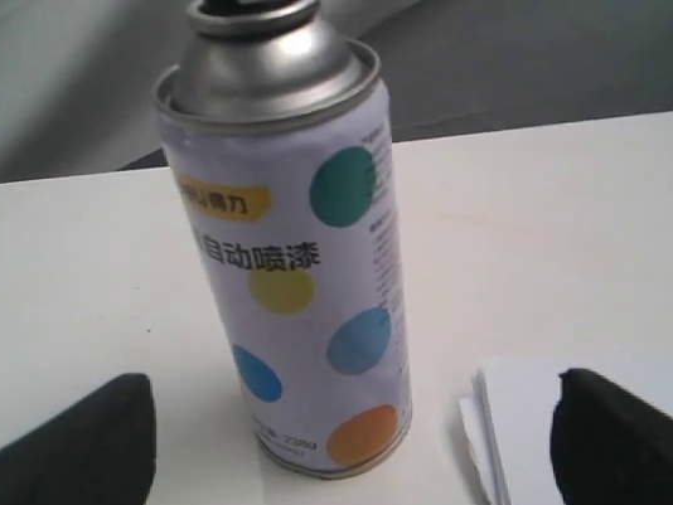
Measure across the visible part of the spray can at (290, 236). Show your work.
Real span ~ 5.4 cm
Endpoints: (197, 244), (397, 228)
Span in pixels = sqrt((397 - 197)**2 + (244 - 228)**2) = 201 px
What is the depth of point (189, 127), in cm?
13.8
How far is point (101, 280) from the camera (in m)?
0.315
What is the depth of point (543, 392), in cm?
22.3
